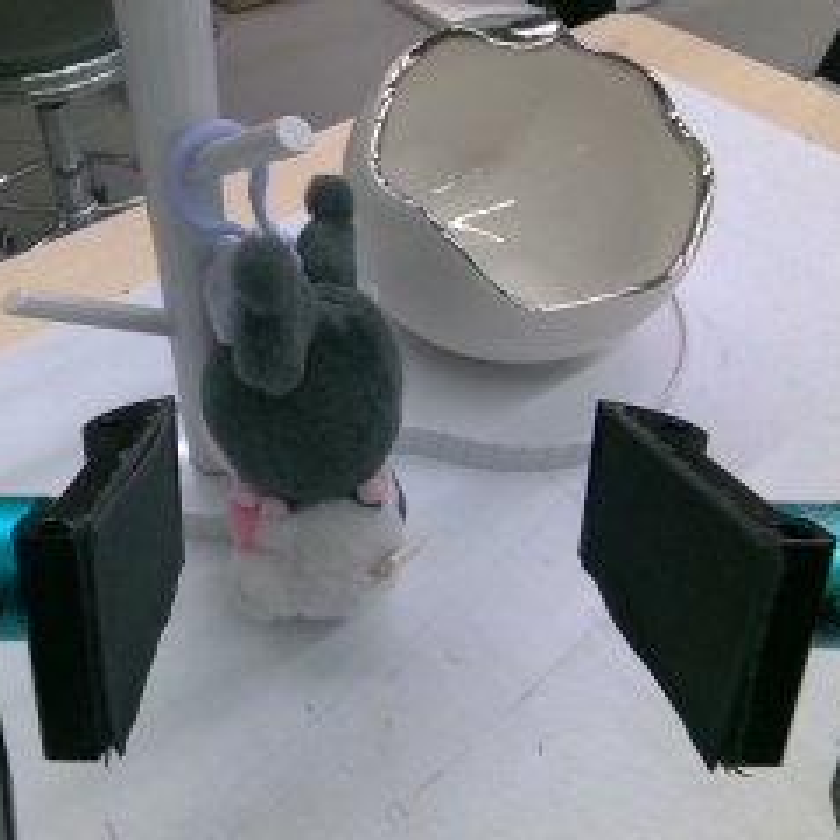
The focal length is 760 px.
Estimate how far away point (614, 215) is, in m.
0.304
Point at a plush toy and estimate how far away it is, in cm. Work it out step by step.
Pixel: (302, 376)
Endpoints: (203, 409), (402, 389)
Size in the image = √((402 − 203)² + (409 − 389)²) = 200 px
Real size ≈ 5.4 cm
Depth = focal length × real size / size in the image = 760 × 5.4 / 200 = 20.5 cm
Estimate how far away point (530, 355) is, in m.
0.276
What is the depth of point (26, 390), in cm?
31.2
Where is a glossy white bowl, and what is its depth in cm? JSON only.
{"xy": [530, 166], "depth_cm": 32.5}
